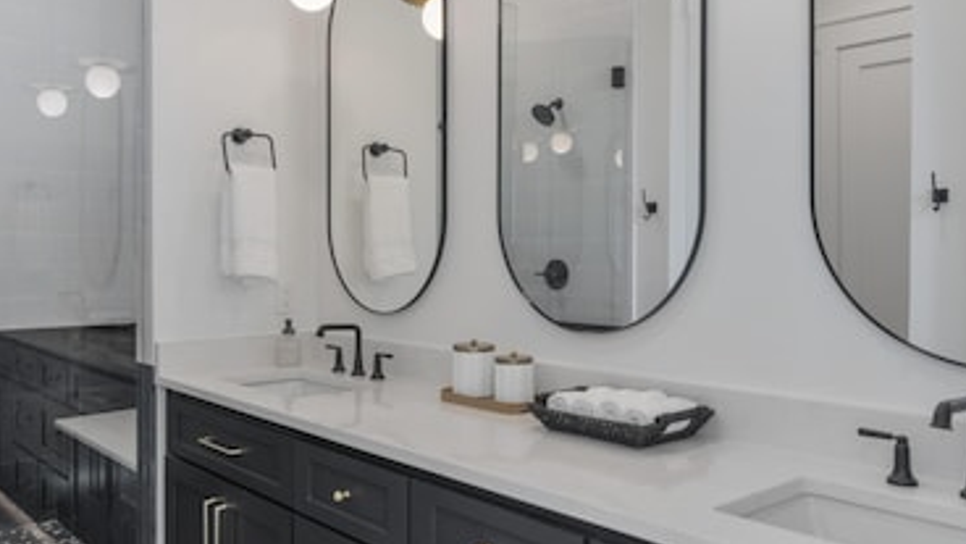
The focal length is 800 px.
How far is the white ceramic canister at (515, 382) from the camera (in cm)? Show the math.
Opposite edges: (515, 351), (515, 406)
Actual size ≈ 13.9 cm
Size in pixels = 406 − 351 = 55 px
Depth = focal length × actual size / size in pixels = 800 × 13.9 / 55 = 202.2 cm
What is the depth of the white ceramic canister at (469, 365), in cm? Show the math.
Opposite edges: (473, 339), (473, 398)
Actual size ≈ 15.8 cm
Size in pixels = 398 − 339 = 59 px
Depth = focal length × actual size / size in pixels = 800 × 15.8 / 59 = 214.2 cm
